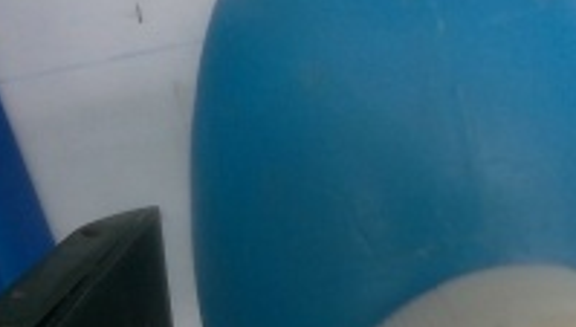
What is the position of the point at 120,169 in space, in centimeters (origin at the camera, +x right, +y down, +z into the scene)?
(-5.6, 0.2, 22.1)

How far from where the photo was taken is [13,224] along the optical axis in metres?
0.201

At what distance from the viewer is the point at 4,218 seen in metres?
0.197

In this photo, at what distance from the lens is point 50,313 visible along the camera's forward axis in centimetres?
7.3

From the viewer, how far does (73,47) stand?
0.213 meters

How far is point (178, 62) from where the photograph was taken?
21.3 cm

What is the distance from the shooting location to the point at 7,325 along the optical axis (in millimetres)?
70

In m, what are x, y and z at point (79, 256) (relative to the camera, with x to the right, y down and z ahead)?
(-0.028, 0.013, 0.087)

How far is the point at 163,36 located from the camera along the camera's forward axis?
8.32 inches

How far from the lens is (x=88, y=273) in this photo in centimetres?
8.2

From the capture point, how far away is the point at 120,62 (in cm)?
21.4
